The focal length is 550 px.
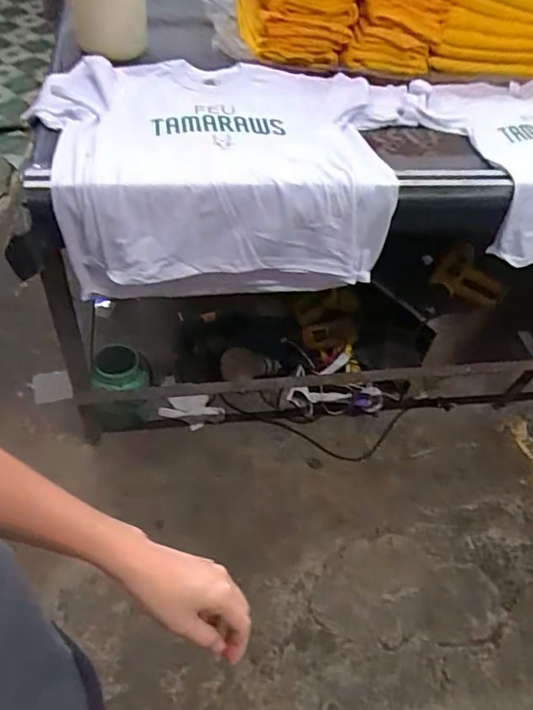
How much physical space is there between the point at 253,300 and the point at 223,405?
1.202 feet

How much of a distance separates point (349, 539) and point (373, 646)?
0.244 m

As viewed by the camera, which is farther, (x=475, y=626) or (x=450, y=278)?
(x=450, y=278)

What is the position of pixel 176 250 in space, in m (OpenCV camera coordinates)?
(-0.163, -0.189, 0.998)

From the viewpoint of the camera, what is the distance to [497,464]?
1589 millimetres

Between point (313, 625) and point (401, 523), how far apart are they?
34.9 cm

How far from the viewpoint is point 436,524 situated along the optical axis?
1445 millimetres

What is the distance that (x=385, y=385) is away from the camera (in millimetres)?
1671

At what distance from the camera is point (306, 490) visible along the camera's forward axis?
59.17 inches

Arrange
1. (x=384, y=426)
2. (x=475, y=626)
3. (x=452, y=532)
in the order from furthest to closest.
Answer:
(x=384, y=426), (x=452, y=532), (x=475, y=626)

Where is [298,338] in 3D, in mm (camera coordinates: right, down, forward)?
(101, -51, 1751)

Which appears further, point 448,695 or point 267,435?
point 267,435

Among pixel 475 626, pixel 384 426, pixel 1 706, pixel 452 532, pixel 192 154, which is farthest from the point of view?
pixel 384 426

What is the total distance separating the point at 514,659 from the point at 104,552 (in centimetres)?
119.1

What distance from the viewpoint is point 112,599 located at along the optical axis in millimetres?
1249

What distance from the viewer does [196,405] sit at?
63.24 inches

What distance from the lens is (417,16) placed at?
148.9 centimetres

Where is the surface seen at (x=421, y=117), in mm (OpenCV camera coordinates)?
(343, -526, 1221)

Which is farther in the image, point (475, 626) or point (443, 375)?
point (443, 375)

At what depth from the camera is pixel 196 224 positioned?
0.972 metres

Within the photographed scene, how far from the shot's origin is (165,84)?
1216 millimetres

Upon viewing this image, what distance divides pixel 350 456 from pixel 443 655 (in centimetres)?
52.7

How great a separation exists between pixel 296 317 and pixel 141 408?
1.818 ft
